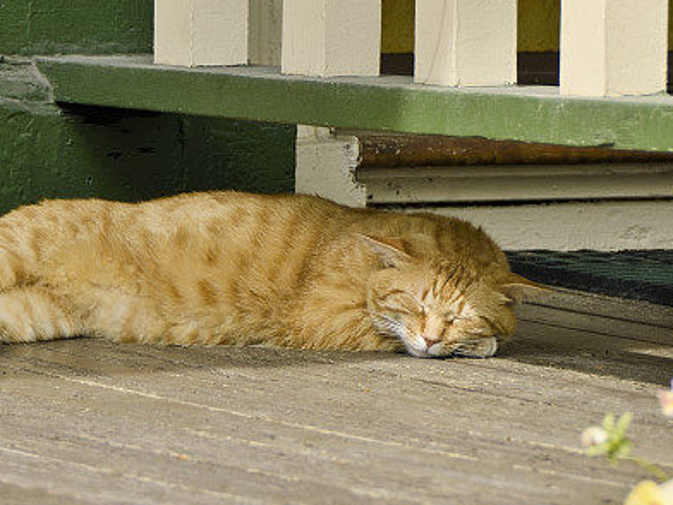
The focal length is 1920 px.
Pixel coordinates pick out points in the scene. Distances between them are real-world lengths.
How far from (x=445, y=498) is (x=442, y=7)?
143 cm

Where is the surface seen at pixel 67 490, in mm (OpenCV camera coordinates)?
(-375, 332, 2687)

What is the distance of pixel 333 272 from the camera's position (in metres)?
4.24

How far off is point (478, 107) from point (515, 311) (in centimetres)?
109

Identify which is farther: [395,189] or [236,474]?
[395,189]

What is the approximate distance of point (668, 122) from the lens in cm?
321

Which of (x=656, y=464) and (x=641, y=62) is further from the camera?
(x=641, y=62)

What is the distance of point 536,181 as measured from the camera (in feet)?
18.3

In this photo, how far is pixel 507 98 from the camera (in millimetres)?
3543

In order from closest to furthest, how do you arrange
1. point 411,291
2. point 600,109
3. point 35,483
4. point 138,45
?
point 35,483, point 600,109, point 411,291, point 138,45

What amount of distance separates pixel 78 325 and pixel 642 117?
153cm

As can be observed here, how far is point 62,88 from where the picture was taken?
464 centimetres

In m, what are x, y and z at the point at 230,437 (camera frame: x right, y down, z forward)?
(-0.17, 0.30, 3.07)

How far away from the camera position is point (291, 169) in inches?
199

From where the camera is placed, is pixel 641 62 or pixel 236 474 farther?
pixel 641 62

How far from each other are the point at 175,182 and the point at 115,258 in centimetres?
65

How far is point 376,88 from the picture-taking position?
12.6 feet

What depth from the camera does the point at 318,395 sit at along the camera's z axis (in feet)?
11.4

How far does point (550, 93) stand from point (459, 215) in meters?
2.02

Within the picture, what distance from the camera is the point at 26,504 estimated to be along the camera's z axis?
2.59m

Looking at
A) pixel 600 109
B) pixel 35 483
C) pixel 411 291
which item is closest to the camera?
pixel 35 483

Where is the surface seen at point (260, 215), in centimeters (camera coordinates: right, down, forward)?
(-17, -8, 437)

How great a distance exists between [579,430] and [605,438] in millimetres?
847
